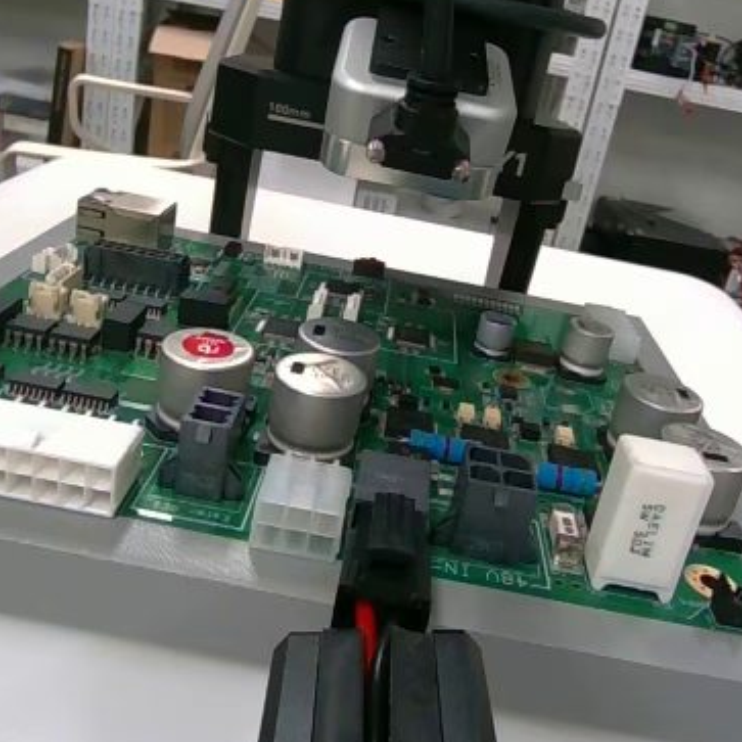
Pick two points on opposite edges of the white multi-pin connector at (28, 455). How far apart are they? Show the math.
True span: about 1.6 cm
Endpoints: (20, 499), (38, 407)
Span in pixels = sqrt((38 - 20)^2 + (499 - 407)^2) = 94 px
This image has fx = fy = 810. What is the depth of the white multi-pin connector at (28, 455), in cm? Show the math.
Depth = focal length * true span / span in pixels = 810 * 1.6 / 94 = 13.8 cm
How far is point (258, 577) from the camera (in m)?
0.124
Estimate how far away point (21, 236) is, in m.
0.624
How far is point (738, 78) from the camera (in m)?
2.575
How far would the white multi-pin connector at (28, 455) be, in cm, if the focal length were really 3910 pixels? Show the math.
Depth = focal length * true span / span in pixels = 3910 * 1.6 / 94 = 66.6 cm
